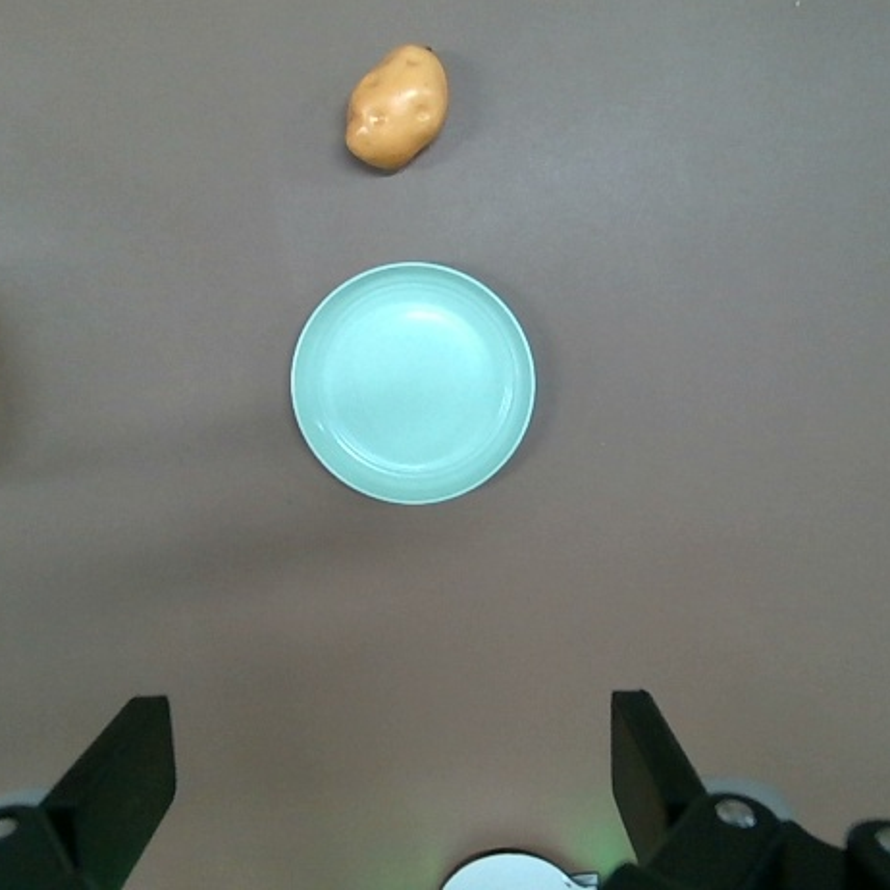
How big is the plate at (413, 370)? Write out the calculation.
Real size: about 19.7 cm
Edges: (291, 383), (534, 383)
Size in the image = 534 - 291 = 243 px
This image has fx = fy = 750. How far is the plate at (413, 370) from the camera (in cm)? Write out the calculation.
Distance from the camera = focal length * real size / size in the image = 750 * 19.7 / 243 = 60.8 cm
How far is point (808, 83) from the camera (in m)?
0.579
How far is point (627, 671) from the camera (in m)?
0.681
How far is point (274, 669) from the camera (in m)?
0.679
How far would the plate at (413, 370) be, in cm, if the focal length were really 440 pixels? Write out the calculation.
Distance from the camera = focal length * real size / size in the image = 440 * 19.7 / 243 = 35.7 cm
